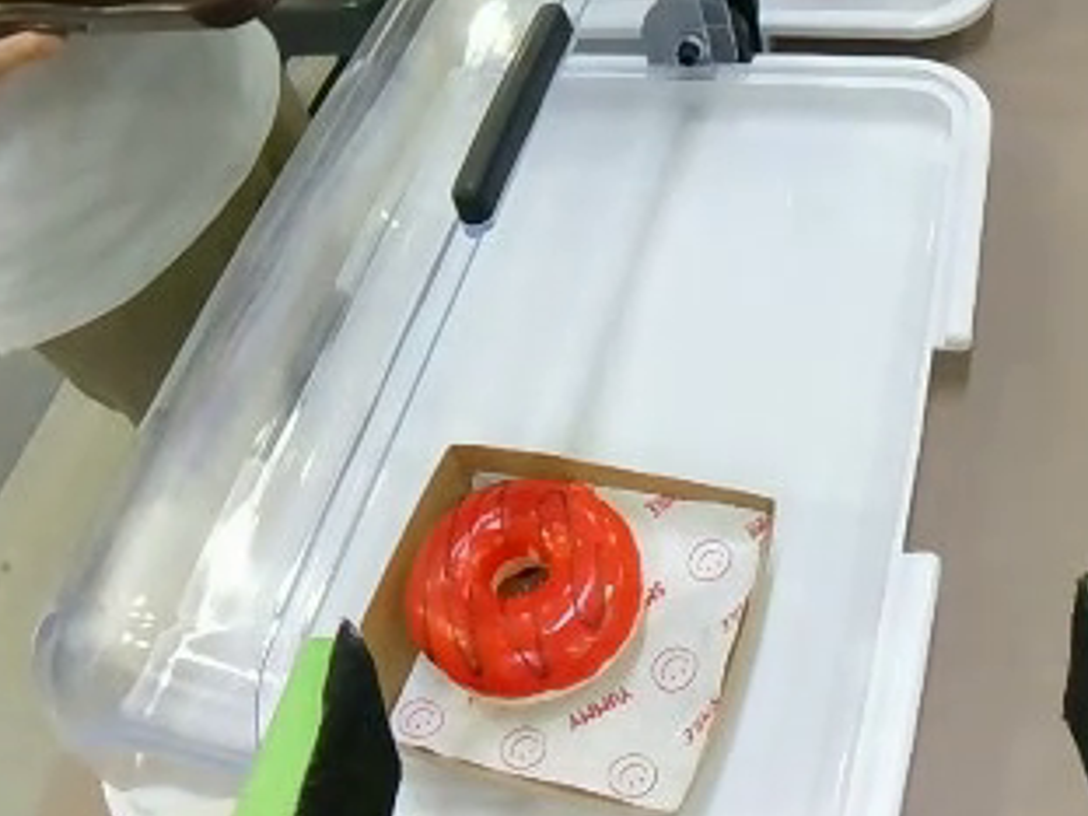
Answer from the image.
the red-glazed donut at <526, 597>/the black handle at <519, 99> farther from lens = red-glazed donut
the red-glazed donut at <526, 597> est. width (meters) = 0.090
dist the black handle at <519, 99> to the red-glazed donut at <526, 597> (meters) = 0.190
